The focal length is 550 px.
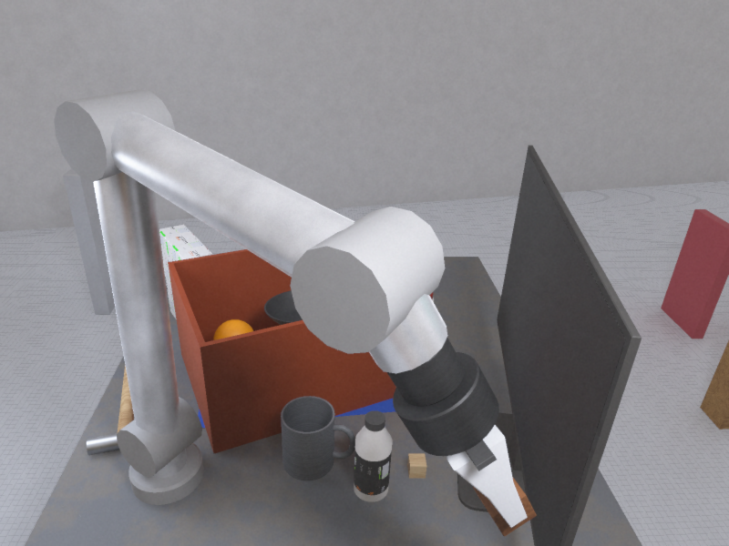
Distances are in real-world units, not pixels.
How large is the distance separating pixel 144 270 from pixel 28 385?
164.3 cm

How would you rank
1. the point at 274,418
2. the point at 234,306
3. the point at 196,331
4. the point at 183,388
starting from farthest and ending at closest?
1. the point at 234,306
2. the point at 183,388
3. the point at 274,418
4. the point at 196,331

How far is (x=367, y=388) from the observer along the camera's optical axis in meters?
1.013

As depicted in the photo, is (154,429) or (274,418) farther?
(274,418)

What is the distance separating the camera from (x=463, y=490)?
85.8 centimetres

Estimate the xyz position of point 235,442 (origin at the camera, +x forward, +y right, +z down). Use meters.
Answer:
(0.928, -0.219, 0.289)

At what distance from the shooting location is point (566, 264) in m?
0.657

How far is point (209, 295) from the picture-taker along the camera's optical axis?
1109 mm

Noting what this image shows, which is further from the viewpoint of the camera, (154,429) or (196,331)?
(196,331)

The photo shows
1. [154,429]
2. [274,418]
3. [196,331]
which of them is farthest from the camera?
[274,418]

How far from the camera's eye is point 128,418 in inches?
37.48

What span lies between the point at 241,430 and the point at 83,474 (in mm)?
251

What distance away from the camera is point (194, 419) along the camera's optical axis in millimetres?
831

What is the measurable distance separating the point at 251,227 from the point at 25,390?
190.0cm

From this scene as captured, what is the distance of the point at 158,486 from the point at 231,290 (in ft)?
1.384

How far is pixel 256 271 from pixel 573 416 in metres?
0.729

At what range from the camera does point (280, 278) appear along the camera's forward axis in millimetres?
1166

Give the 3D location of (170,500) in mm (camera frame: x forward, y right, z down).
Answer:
(824, -292, 344)

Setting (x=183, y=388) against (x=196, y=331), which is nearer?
(x=196, y=331)

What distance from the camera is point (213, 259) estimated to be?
3.539 ft

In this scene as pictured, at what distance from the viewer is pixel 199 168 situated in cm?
48.3

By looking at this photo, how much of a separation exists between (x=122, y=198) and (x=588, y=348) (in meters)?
0.521

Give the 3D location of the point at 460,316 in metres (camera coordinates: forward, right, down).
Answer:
(1.328, 0.234, 0.105)
